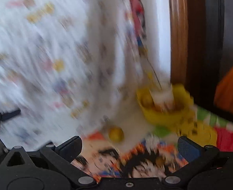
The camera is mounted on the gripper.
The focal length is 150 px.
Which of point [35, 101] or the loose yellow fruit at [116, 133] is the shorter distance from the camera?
point [35, 101]

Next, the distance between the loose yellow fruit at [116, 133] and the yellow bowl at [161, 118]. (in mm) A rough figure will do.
163 mm

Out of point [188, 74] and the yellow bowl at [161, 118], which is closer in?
the yellow bowl at [161, 118]

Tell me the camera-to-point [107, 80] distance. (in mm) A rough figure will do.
495 mm

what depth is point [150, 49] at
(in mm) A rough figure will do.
587 mm

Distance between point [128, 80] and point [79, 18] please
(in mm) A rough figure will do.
273 mm

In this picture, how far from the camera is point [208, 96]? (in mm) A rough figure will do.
733 mm

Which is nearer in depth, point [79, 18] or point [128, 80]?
point [79, 18]

